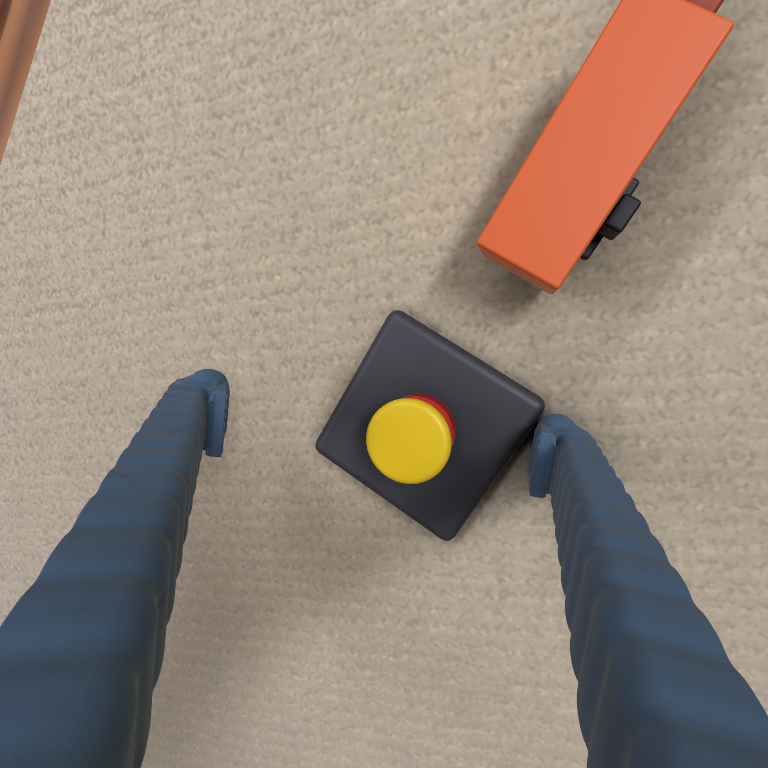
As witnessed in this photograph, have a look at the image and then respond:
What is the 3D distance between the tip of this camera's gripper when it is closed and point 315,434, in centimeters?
7.0

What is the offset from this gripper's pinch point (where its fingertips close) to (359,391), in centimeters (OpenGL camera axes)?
(-1.5, 2.3, -2.3)

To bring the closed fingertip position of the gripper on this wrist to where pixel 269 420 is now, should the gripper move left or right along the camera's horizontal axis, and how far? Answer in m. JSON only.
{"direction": "left", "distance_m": 0.086}

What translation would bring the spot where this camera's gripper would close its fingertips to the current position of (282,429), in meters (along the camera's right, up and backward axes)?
(-0.075, -0.007, -0.056)

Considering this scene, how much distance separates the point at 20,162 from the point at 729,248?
1.740 ft

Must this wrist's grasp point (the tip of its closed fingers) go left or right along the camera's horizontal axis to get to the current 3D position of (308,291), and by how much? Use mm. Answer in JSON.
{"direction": "left", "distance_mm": 52}

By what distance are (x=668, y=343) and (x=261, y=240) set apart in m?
0.278

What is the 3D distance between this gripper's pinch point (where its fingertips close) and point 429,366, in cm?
5.1

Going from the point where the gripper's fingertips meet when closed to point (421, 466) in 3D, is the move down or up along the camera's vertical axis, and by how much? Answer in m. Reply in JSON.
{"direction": "down", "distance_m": 0.021}

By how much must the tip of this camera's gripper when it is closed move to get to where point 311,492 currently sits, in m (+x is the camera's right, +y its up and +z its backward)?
(-0.053, -0.055, -0.055)

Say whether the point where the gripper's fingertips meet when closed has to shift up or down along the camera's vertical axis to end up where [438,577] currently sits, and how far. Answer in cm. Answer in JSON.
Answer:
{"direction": "down", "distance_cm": 11.1}

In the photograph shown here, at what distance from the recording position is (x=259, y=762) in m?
0.403

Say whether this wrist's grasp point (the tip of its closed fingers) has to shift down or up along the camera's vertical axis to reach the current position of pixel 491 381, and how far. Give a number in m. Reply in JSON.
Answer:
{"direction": "up", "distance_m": 0.029}

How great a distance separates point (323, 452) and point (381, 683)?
0.612 feet

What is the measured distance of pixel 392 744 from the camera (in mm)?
364

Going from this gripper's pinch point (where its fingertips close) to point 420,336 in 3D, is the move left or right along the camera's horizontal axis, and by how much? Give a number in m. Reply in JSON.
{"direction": "right", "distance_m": 0.026}

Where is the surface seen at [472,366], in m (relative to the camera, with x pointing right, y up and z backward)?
(0.057, 0.011, -0.301)

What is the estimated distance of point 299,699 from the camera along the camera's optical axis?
15.09 inches

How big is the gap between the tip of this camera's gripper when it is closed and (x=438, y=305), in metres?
0.090

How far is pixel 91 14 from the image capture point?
36.0 centimetres
